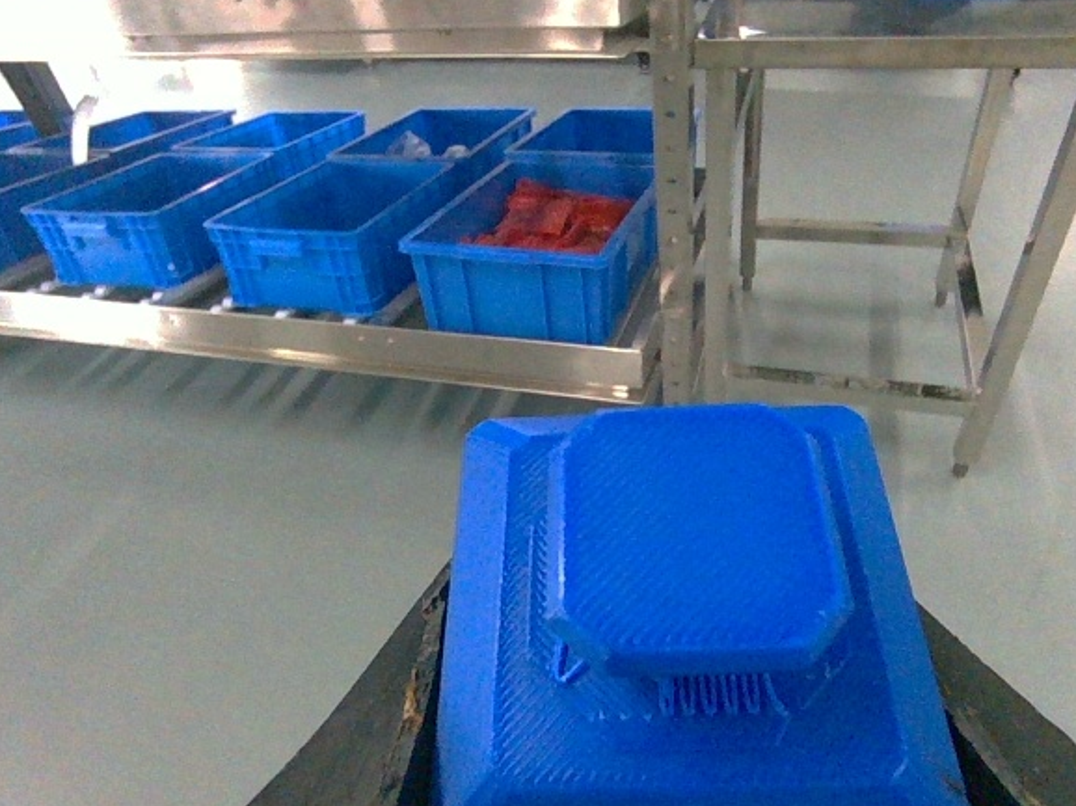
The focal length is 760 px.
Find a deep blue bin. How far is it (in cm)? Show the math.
Pixel: (509, 293)
Endpoints: (407, 238), (648, 258)
Size in the image = √((648 - 407)² + (258 - 238)²) = 242 px
Real size ≈ 41.4 cm
Distance = focal length · real size / size in the image = 760 · 41.4 / 242 = 130.0 cm
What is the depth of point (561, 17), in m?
0.867
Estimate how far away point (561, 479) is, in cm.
7.0
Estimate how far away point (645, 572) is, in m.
0.065
